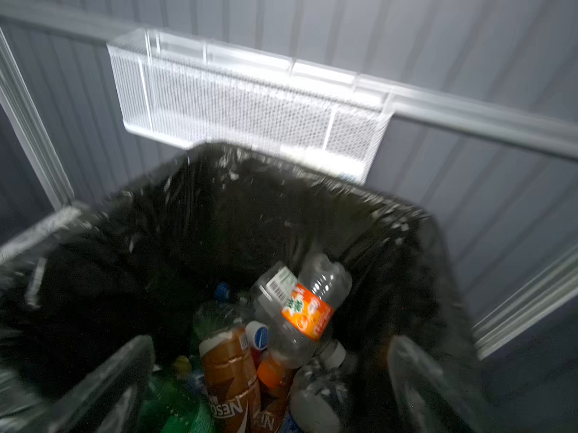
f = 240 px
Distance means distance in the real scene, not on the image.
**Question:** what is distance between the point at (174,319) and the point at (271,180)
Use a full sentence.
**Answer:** The estimated distance from the point at (271,180) to the point at (174,319) is 230 mm.

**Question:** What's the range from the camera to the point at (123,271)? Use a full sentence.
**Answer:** The distance between the lens and the point at (123,271) is 227 mm.

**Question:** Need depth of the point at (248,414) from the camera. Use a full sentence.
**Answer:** The point at (248,414) sits 262 mm from the camera.

